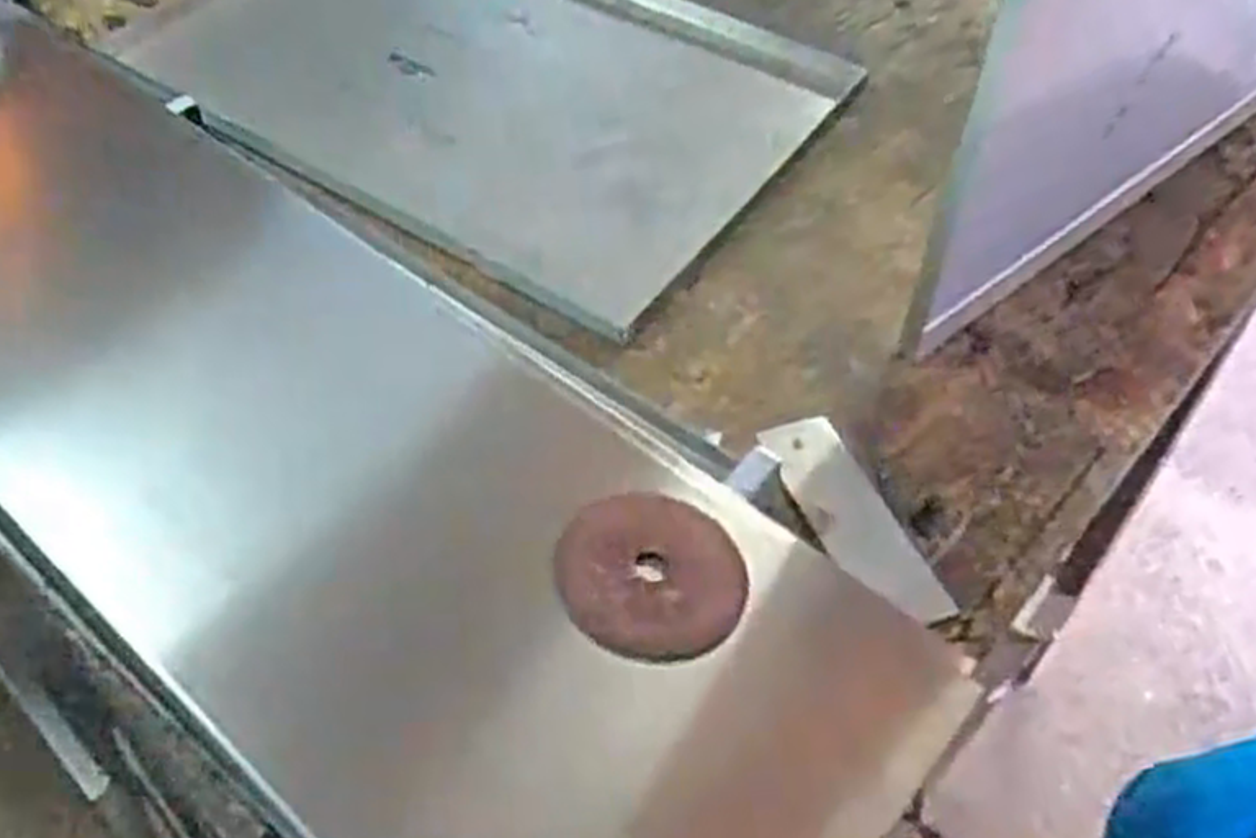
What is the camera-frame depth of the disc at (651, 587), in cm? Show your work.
Opposite edges: (553, 574), (749, 574)
Real size across the view ≈ 9.2 cm
Size in pixels = 749 − 553 = 196 px
Focal length ≈ 1210 px
Distance from the camera = focal length × real size / size in pixels = 1210 × 9.2 / 196 = 56.8 cm
